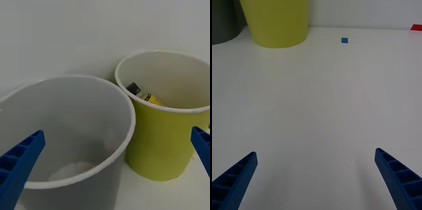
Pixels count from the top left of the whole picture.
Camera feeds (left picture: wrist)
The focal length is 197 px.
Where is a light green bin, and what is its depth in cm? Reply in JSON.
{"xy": [170, 152], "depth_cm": 36.0}
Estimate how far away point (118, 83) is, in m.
0.346
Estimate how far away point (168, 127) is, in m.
0.315
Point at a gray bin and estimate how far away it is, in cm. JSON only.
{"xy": [75, 152], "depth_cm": 44.2}
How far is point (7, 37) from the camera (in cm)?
29.3
